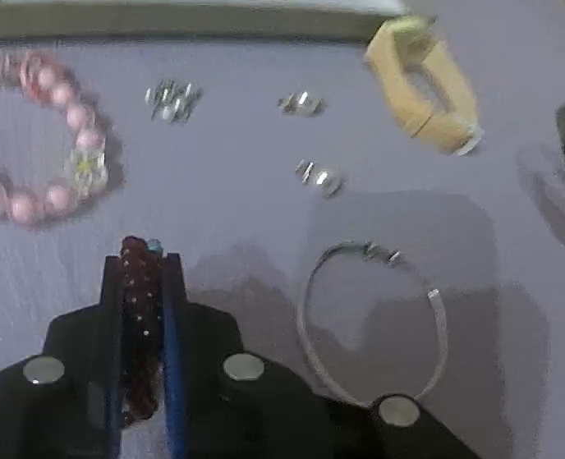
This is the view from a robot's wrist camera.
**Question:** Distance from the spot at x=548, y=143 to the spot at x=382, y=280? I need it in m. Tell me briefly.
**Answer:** Roughly 0.218 m.

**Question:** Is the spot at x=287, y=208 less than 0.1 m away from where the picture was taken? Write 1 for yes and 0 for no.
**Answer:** 0

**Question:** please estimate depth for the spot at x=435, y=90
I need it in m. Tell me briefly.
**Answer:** Depth: 0.308 m.

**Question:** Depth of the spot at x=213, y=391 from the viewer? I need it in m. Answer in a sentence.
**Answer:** It's 0.077 m away.

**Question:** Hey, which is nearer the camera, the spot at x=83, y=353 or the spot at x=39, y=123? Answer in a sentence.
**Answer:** The spot at x=83, y=353 is in front.

